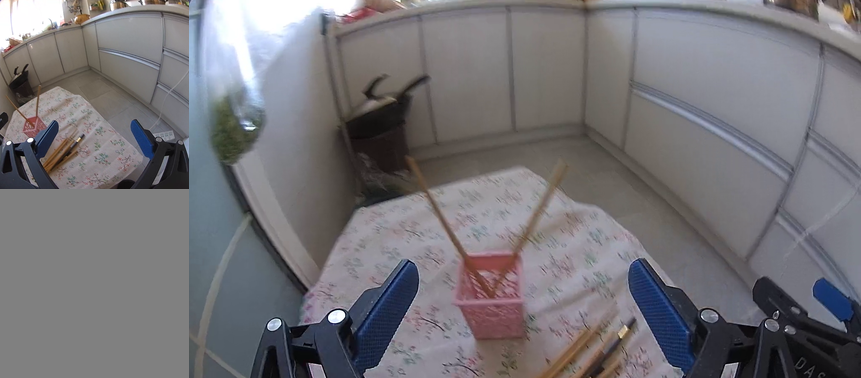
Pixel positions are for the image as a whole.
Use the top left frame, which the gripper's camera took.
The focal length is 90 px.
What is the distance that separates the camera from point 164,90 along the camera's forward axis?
17.15 inches

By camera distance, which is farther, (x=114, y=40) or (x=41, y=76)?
(x=41, y=76)

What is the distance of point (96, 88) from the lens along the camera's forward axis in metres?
1.020

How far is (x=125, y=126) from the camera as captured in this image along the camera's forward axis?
0.596m

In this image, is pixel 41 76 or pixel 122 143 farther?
pixel 41 76

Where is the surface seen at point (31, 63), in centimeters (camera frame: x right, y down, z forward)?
(-85.1, -43.1, 94.3)

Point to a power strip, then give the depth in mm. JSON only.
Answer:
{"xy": [164, 135], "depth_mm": 427}

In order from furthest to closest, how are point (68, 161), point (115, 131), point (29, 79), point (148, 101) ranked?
point (29, 79) → point (148, 101) → point (115, 131) → point (68, 161)

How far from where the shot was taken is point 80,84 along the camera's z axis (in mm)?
1151

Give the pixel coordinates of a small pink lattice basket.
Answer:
(33, 126)

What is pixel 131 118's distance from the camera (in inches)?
25.24

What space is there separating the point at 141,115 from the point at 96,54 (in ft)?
2.740

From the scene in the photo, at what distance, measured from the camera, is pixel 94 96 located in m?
0.913

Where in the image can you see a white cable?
(181, 80)

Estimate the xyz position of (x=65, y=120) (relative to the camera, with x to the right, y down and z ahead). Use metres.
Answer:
(-0.134, 0.118, 0.384)

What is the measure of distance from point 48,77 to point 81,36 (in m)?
0.787

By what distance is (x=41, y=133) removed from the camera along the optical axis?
0.076 meters

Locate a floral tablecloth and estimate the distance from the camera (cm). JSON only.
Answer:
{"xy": [96, 130], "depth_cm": 32.4}

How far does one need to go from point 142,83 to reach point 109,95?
36.5cm

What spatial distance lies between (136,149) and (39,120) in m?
0.380

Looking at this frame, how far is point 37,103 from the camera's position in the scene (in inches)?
10.87
